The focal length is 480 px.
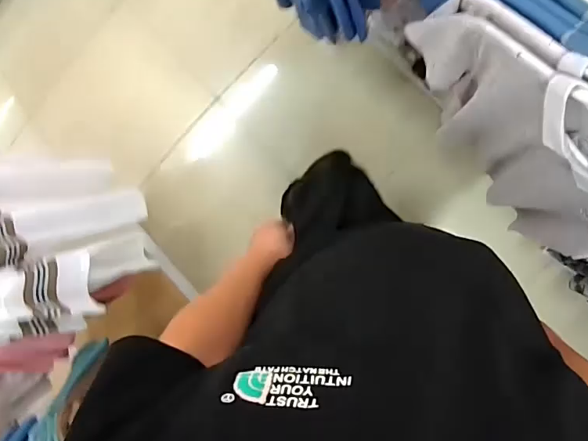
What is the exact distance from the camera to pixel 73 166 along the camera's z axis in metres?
1.473

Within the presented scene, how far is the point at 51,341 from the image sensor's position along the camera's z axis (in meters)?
0.801

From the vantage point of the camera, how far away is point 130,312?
1752 millimetres

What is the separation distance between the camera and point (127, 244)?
4.157ft

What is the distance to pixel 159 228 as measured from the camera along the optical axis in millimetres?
1690

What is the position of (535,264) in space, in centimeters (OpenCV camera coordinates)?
(72.0, 13.9, 131.7)

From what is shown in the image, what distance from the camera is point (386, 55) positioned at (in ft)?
4.734

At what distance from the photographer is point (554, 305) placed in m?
1.334

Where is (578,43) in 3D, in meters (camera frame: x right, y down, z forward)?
(0.294, -0.189, 0.418)

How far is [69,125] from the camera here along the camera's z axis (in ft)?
5.673

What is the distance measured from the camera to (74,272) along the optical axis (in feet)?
2.882
